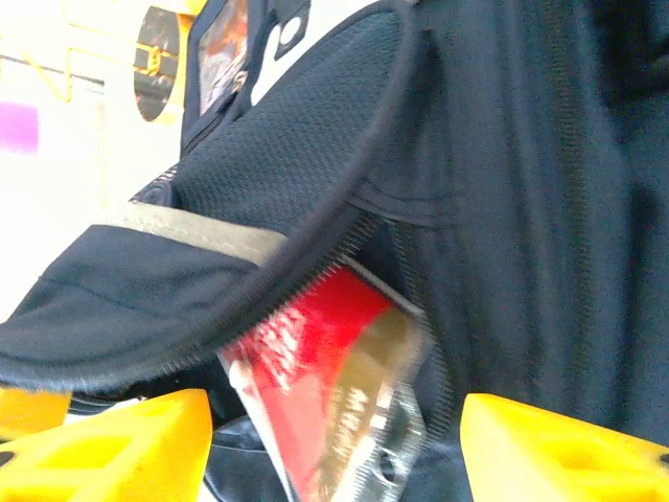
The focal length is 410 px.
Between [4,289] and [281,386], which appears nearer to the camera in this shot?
[281,386]

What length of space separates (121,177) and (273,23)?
54.2 centimetres

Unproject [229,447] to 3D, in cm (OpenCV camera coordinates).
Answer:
(-5.4, 9.9, 20.9)

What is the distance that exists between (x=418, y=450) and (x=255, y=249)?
7.7cm

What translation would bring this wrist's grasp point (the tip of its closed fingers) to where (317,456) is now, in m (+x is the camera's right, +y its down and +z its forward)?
(-0.006, 0.033, 0.046)

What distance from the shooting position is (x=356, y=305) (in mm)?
137

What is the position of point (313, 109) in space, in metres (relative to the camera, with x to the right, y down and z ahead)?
(-0.006, -0.041, 0.117)

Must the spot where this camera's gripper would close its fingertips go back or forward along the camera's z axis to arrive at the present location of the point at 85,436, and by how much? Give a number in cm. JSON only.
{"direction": "back", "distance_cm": 2.3}

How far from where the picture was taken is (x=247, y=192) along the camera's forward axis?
11.4cm

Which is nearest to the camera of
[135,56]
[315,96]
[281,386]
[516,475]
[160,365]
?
[516,475]

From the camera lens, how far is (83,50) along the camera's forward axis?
0.472m

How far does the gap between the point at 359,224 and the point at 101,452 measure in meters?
0.069

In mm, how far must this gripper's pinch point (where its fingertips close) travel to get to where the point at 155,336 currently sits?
45

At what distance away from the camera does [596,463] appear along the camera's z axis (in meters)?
0.069

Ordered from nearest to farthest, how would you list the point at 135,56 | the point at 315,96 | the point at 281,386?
the point at 315,96 < the point at 281,386 < the point at 135,56

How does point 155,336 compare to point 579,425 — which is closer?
point 579,425

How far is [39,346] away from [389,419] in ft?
0.318

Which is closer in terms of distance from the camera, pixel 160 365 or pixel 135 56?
pixel 160 365

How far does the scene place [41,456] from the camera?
6.3cm

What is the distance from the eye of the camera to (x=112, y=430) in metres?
0.071

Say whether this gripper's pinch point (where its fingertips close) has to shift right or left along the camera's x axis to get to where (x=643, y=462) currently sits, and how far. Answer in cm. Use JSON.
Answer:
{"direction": "right", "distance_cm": 4.6}

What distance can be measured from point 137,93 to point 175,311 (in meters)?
0.569

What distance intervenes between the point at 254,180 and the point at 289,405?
8.5 cm

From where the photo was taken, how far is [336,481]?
13.3 centimetres

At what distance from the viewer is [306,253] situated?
0.095 m

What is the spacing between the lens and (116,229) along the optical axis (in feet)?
0.396

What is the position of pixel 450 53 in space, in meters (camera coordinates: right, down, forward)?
(0.033, -0.057, 0.117)
